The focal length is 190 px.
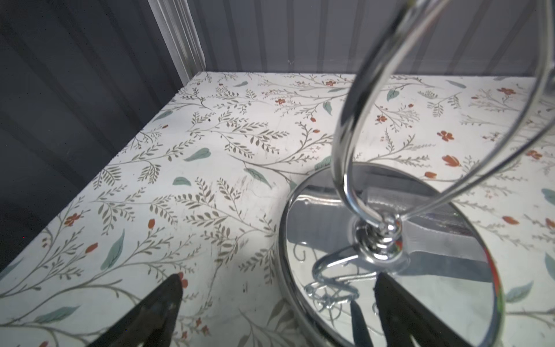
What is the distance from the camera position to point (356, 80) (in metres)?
0.061

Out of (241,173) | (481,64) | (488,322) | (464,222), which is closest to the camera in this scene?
(488,322)

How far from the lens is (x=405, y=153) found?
0.212 m

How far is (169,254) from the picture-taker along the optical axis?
0.163m

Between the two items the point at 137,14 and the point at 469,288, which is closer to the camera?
the point at 469,288

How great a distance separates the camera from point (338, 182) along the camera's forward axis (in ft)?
0.286

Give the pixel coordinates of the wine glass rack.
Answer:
(381,234)

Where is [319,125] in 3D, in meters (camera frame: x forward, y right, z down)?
(0.255, 0.054, -0.059)

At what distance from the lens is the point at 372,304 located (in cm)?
12.0

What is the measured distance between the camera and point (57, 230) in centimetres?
18.5

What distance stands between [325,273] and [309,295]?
0.017 meters

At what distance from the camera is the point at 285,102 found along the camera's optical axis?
0.296 metres

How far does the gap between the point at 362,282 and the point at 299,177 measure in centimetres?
10.3

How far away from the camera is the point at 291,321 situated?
0.129 metres

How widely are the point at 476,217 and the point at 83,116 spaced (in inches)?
17.10

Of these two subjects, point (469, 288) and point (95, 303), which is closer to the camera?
point (469, 288)

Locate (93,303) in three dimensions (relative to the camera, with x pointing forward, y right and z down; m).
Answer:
(0.144, -0.137, 0.090)

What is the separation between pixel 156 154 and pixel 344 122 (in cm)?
24.7
